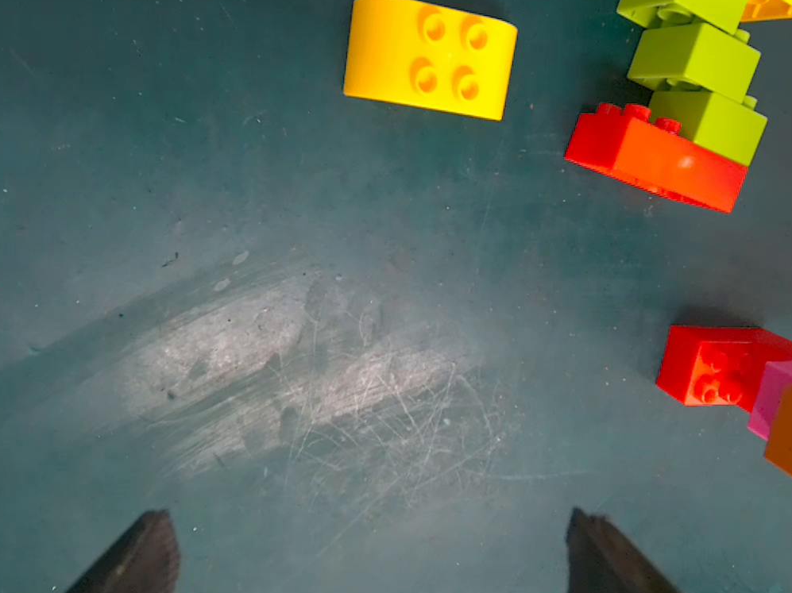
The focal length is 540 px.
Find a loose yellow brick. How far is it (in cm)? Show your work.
Location: (430, 55)
Endpoints: (348, 42), (510, 69)
Size in pixels = sqrt((510 - 348)^2 + (69 - 42)^2) = 164 px
Actual size: about 5.9 cm
Depth = focal length * actual size / size in pixels = 540 * 5.9 / 164 = 19.4 cm
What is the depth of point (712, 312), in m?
0.275
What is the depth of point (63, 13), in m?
0.168
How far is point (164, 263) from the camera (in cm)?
19.5
